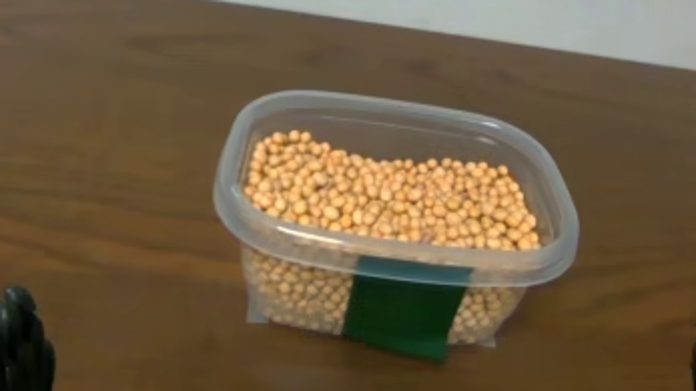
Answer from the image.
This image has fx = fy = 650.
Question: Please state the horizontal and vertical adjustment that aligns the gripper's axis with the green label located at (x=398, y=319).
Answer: 1.6 centimeters to the right, 12.5 centimeters down

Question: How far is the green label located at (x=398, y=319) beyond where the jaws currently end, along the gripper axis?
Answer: 15.1 centimeters

